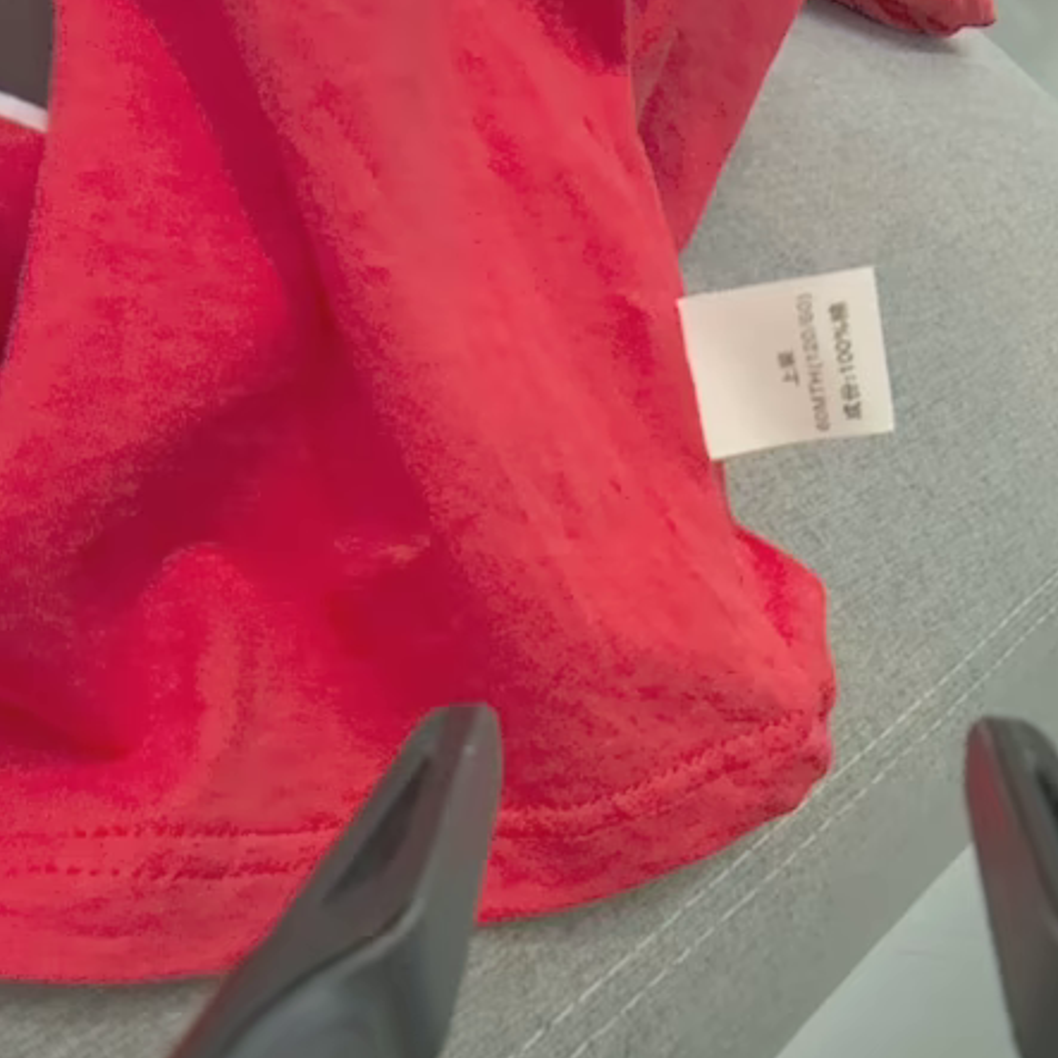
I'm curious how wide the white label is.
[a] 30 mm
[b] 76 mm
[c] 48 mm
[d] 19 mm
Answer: a
